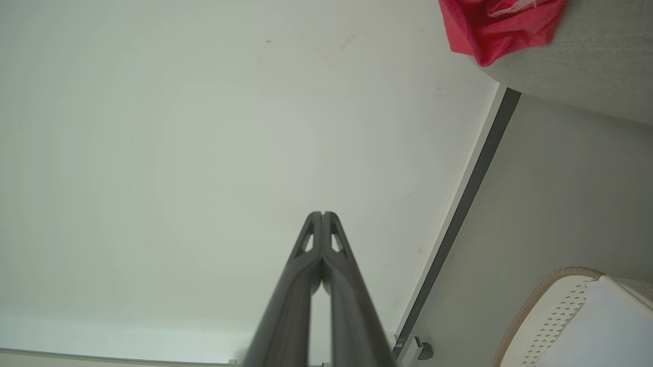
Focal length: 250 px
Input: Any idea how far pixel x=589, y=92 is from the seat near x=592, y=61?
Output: In the real scene, pixel x=589, y=92 and the seat near x=592, y=61 are separated by 4 cm, point to point.
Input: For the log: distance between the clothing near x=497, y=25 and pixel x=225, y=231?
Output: The straight-line distance between the clothing near x=497, y=25 and pixel x=225, y=231 is 74 cm.
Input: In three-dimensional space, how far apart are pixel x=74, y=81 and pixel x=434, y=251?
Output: The vector from pixel x=74, y=81 to pixel x=434, y=251 has a length of 104 cm.
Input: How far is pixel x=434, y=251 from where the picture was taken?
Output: Along the camera's viewing axis, pixel x=434, y=251 is 82 cm out.
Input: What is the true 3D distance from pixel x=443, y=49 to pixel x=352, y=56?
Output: A straight line from pixel x=443, y=49 to pixel x=352, y=56 would be 20 cm long.
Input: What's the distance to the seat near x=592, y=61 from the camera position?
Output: From the lens, the seat near x=592, y=61 is about 17 cm away.
